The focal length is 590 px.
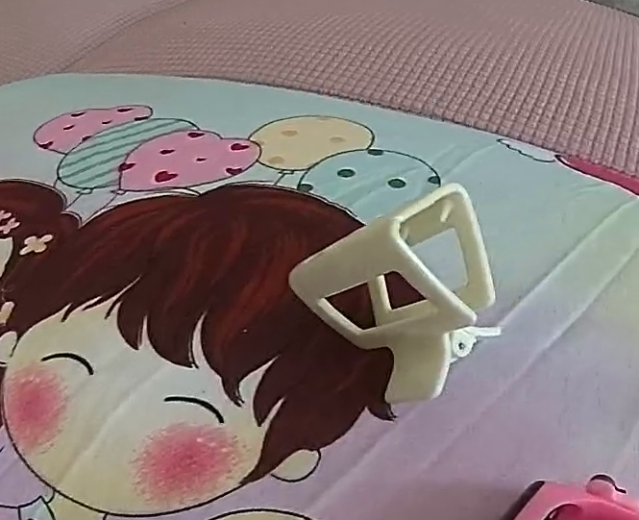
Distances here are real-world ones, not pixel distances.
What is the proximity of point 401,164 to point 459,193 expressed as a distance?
0.379 ft

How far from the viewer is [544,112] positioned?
0.348 meters

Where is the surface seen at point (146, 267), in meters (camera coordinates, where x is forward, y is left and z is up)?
(0.206, 0.062, 0.000)

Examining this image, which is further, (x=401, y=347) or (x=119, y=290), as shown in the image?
(x=119, y=290)

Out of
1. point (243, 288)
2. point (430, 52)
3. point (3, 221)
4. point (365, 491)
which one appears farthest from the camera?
point (430, 52)

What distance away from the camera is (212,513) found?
5.47 inches

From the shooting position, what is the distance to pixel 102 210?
235 millimetres

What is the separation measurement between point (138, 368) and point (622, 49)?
48.3 centimetres

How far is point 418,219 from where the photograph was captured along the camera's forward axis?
14.6cm

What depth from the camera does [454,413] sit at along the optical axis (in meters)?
0.158

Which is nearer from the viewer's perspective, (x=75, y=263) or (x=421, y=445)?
(x=421, y=445)

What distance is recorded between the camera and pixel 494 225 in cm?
22.7

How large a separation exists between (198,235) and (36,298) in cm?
6.4

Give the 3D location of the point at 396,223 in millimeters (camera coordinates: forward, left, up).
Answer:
(136, -17, 8)

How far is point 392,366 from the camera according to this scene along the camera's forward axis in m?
0.172

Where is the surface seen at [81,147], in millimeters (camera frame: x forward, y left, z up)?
(282, 122, 62)

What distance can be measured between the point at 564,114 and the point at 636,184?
0.089m

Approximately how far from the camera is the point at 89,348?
0.179m

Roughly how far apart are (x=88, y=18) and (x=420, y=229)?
62.0cm

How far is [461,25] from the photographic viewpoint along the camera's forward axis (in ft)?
1.543

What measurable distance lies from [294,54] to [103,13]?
1.121ft

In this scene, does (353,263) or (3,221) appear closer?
(353,263)

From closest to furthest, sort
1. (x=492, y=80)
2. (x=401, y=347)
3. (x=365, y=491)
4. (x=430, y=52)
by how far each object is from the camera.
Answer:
(x=365, y=491) < (x=401, y=347) < (x=492, y=80) < (x=430, y=52)
